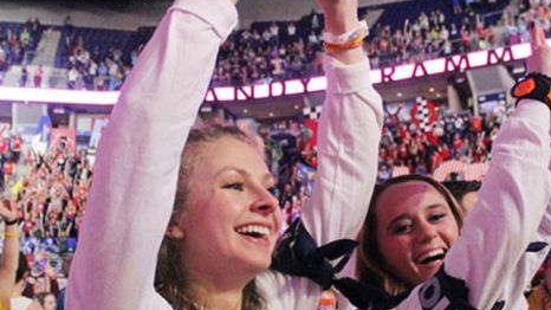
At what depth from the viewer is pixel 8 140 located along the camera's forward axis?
8082 millimetres

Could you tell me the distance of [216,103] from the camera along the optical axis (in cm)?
729

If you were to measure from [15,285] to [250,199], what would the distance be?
2.29 metres

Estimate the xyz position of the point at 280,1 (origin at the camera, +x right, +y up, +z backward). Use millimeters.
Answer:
(88, 2412, -11382)

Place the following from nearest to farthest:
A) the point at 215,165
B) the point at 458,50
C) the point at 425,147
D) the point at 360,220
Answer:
the point at 215,165, the point at 360,220, the point at 425,147, the point at 458,50

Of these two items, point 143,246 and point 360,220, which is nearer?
point 143,246

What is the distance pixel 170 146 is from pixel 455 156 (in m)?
8.29

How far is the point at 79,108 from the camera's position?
320 inches

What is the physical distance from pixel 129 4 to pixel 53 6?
131cm

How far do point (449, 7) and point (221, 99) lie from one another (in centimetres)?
542

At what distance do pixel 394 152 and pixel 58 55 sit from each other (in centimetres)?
405

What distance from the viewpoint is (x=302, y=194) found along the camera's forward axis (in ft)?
24.4

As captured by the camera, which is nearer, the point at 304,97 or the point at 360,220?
the point at 360,220

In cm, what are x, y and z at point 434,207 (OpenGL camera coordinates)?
(24, -8, -109)

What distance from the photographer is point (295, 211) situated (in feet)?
24.2

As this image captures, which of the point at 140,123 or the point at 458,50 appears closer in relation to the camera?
the point at 140,123

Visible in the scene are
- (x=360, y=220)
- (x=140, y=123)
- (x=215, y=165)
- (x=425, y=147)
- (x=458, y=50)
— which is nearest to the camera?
(x=140, y=123)

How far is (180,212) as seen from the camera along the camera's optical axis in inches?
33.2

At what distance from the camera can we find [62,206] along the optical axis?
234 inches

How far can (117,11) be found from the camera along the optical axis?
24.8 ft

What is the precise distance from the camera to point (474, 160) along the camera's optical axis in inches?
320

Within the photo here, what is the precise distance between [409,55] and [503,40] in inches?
53.6

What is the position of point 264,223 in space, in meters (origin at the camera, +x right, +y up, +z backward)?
(-0.01, -0.08, -0.83)
